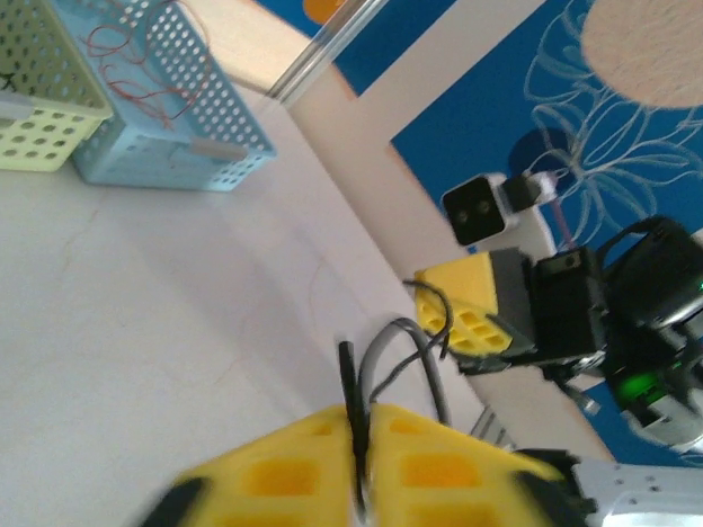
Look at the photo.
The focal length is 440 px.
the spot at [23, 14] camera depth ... 378 millimetres
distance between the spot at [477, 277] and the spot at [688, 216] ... 580 millimetres
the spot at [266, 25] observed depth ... 756 millimetres
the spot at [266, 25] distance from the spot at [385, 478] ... 835 millimetres
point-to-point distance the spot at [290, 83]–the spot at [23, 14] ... 559 millimetres
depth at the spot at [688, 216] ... 622 millimetres
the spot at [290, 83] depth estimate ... 893 millimetres
